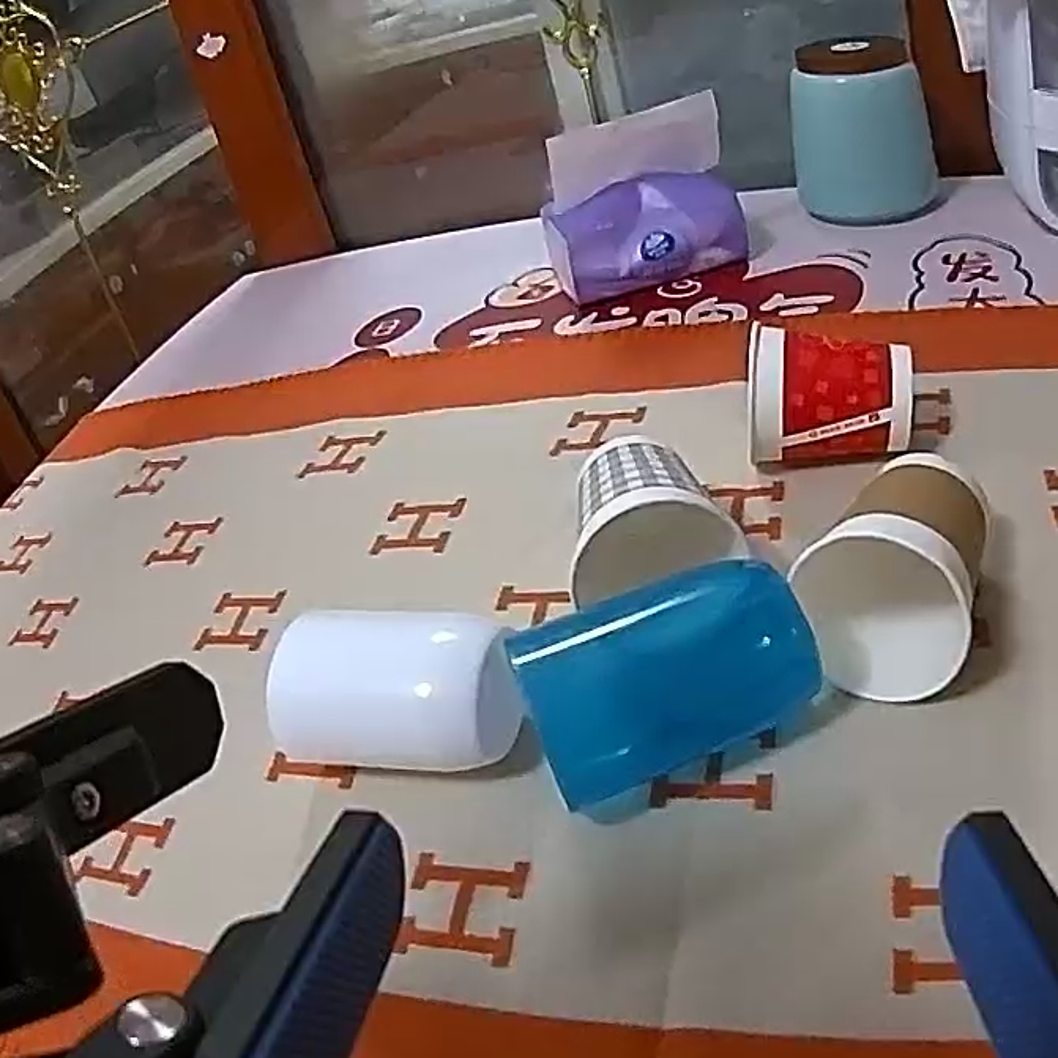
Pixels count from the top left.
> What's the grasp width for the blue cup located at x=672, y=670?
63mm
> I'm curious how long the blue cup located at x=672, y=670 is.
101mm
